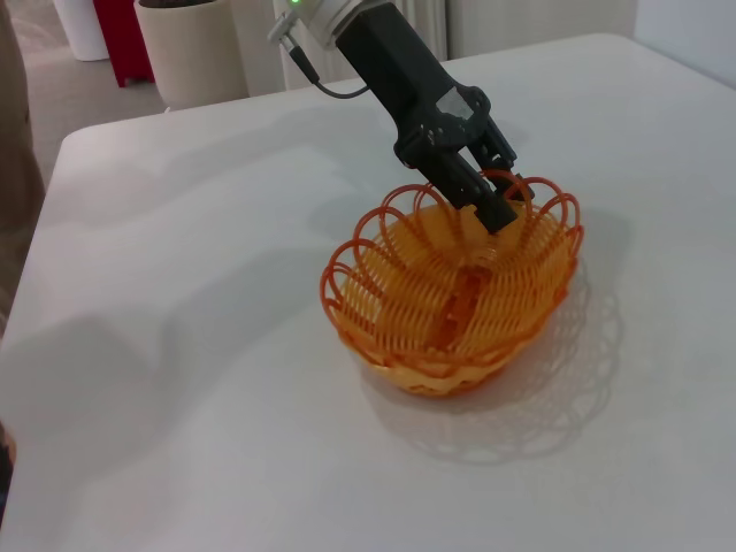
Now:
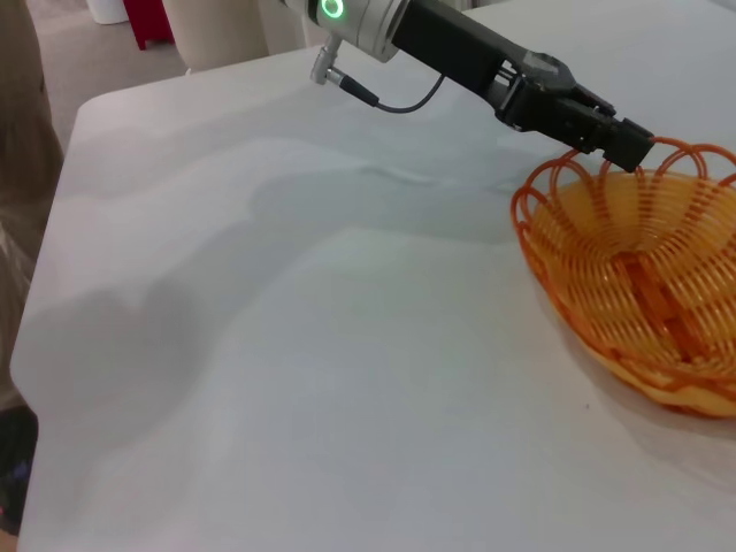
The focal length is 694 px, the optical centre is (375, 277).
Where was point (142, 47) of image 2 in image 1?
[121, 85]
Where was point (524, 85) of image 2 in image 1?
moved
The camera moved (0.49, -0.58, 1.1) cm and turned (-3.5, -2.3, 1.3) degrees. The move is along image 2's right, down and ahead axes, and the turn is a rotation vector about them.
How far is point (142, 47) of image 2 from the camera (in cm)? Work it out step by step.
In image 1: (121, 85)
Lens distortion: small
Without the rotation = (121, 85) rotated by (3.5, 2.3, -1.3) degrees = (143, 47)
Shift in x = 143 - 142 = 1 px, too small to triangulate
Depth by eye ≈ 235.5 cm
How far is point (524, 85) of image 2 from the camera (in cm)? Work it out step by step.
In image 1: it moved, so can't triangulate
Depth by eye ≈ 34.5 cm
